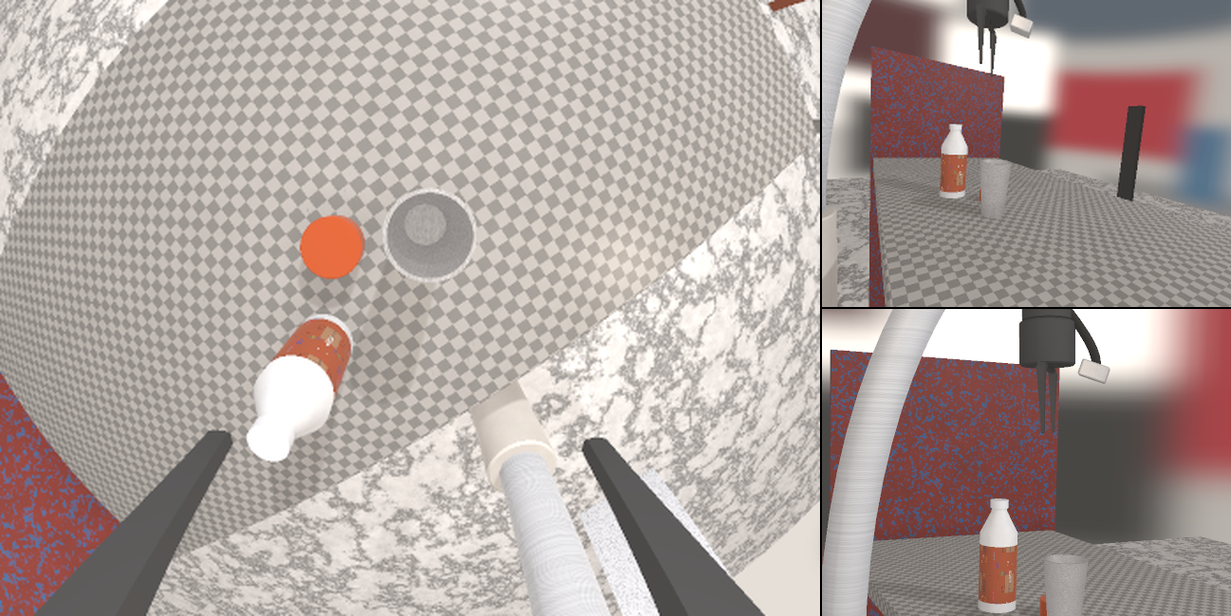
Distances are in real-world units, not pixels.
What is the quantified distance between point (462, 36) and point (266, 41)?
20.1 cm

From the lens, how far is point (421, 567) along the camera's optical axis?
1800mm

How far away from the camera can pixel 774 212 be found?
1.212 metres

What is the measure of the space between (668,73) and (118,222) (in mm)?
668

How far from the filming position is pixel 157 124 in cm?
33.0

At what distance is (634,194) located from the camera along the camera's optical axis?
0.351 m

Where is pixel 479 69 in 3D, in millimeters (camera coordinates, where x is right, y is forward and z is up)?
(66, 319, 233)

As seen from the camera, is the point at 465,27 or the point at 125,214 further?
the point at 125,214

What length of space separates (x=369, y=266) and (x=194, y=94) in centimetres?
27.5

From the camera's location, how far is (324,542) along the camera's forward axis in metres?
1.746

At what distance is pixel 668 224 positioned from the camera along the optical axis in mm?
358

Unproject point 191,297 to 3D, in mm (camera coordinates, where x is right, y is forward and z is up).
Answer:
(-250, 387, 13)

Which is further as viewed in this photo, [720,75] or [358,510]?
[358,510]

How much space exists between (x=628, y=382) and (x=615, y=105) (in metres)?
1.455

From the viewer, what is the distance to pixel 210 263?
1.235ft

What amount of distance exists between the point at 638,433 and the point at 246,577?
2498 mm

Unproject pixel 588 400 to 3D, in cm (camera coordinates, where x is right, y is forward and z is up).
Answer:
(76.1, 147.9, -39.0)

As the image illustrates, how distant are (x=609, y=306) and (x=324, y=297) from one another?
311mm

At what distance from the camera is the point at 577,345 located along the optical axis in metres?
1.407

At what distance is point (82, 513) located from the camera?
0.452 metres

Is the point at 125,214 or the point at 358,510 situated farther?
the point at 358,510
